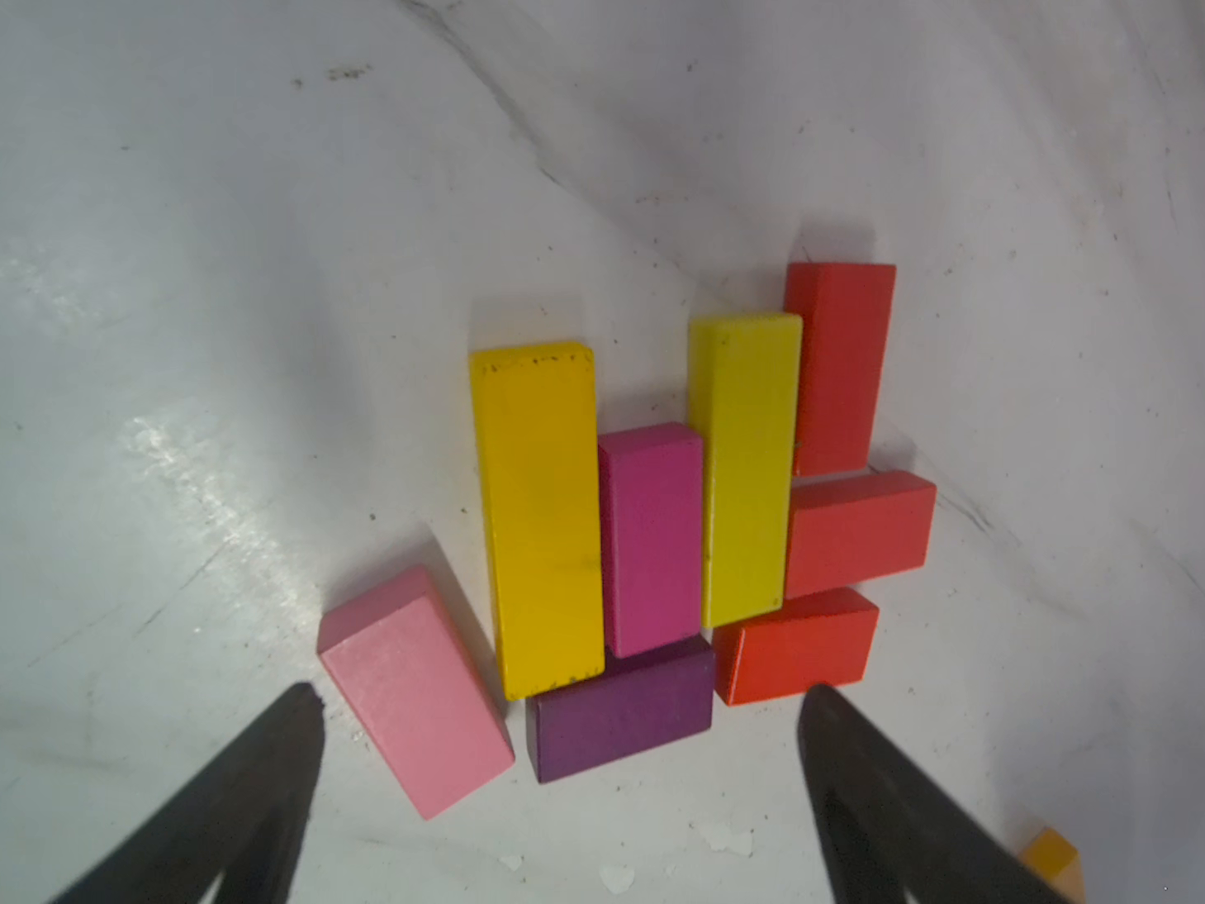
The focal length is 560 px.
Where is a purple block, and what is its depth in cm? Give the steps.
Position in the image: (621, 712)
Edges: (527, 735), (714, 673)
Size in pixels = √((714 - 527)² + (735 - 673)²) = 197 px
True size ≈ 6.1 cm
Depth = focal length × true size / size in pixels = 560 × 6.1 / 197 = 17.3 cm
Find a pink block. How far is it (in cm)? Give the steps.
Position in the image: (415, 690)
Edges: (363, 592), (476, 790)
Size in pixels = √((476 - 363)² + (790 - 592)²) = 228 px
True size ≈ 6.3 cm
Depth = focal length × true size / size in pixels = 560 × 6.3 / 228 = 15.5 cm
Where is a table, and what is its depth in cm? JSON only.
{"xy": [89, 297], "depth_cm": 11.5}
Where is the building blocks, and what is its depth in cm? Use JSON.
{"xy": [650, 538], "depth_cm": 15.6}
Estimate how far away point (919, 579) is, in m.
0.222
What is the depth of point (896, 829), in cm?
7.0
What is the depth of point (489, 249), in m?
0.138
